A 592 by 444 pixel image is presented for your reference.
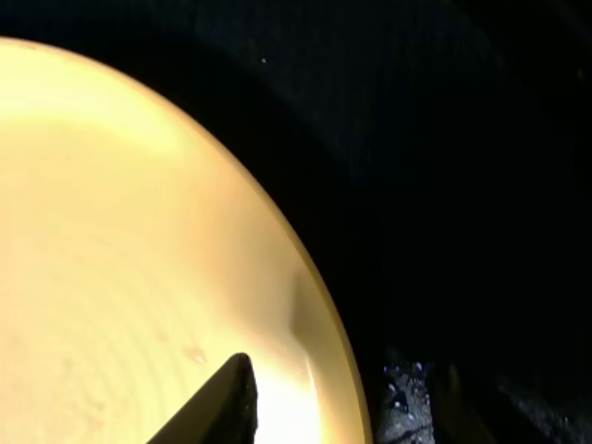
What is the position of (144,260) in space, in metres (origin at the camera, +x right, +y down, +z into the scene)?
(-0.038, 0.010, 0.124)

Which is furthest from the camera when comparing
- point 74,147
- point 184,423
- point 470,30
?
point 74,147

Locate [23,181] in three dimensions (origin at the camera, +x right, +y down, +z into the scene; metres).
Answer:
(-0.071, -0.011, 0.131)

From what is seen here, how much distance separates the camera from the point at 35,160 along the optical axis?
0.421 ft

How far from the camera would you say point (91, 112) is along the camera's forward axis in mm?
118

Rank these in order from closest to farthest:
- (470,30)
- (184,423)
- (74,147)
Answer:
(184,423) → (470,30) → (74,147)

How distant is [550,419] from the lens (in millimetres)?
104

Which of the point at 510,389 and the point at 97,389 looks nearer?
the point at 510,389

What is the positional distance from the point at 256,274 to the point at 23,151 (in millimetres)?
70

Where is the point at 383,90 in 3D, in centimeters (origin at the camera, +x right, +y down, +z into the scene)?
(2.0, -3.0, 10.8)

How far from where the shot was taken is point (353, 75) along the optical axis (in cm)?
11.0

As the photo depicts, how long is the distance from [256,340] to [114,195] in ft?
0.16

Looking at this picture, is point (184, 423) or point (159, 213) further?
point (159, 213)

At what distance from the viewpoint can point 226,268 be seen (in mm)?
114

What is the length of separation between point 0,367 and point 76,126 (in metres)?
0.07

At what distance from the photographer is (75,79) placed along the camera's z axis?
11.6 centimetres

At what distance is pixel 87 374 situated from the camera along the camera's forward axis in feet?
0.44

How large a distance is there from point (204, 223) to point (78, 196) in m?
0.04

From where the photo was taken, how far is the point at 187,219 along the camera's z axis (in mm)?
116

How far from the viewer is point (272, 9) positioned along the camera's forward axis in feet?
0.37

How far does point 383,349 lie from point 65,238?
0.09m

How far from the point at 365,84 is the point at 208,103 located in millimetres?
38

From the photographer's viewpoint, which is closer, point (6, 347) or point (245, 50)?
point (245, 50)
